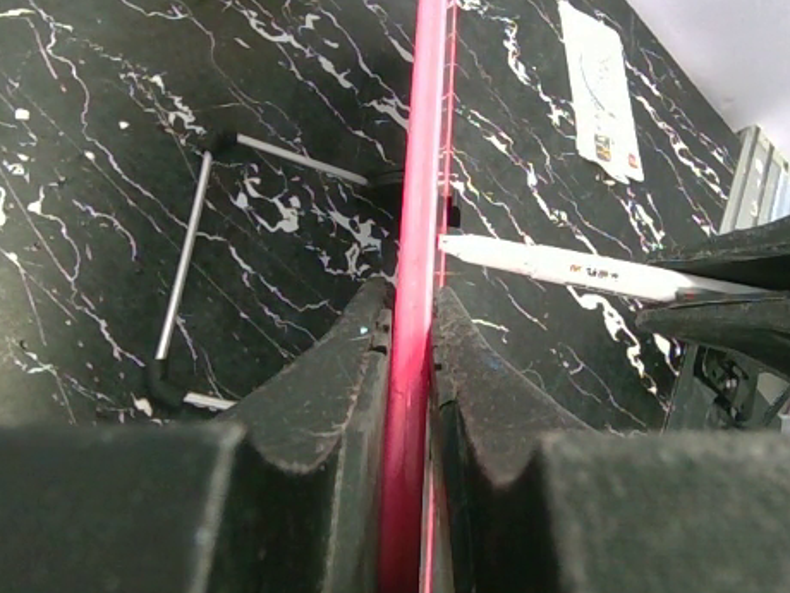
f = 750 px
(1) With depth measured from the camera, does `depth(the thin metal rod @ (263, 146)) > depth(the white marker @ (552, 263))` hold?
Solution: Yes
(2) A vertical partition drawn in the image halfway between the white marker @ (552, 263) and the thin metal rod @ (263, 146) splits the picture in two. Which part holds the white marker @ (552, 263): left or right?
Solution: Right
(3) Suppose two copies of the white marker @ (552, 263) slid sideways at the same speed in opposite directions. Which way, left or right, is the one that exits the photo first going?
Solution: Right
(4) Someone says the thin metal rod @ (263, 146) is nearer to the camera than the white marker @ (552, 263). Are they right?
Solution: No
